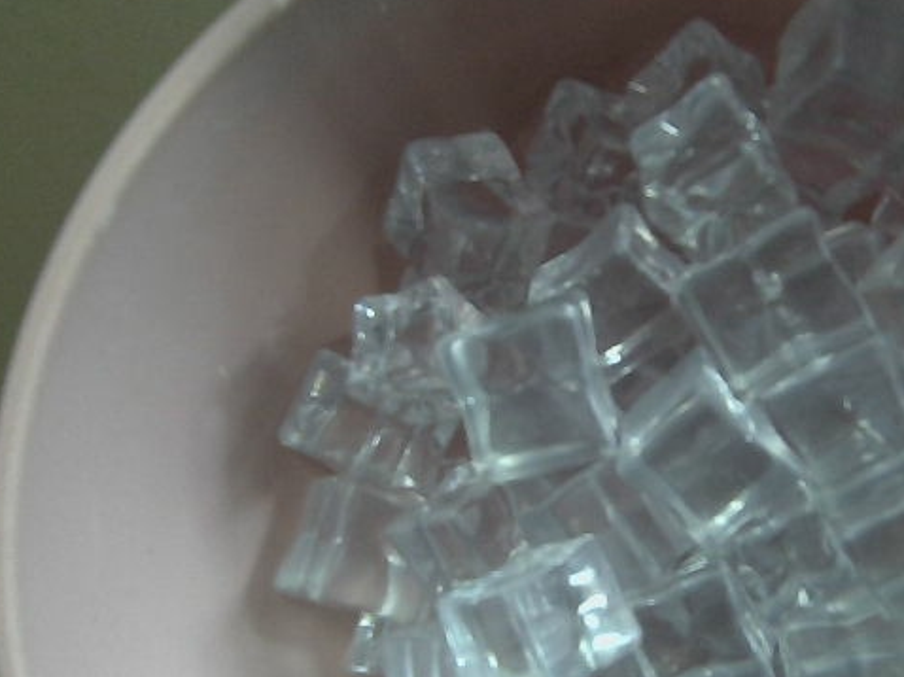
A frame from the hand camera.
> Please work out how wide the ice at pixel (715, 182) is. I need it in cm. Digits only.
2.2
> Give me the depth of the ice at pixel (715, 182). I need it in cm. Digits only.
13.6
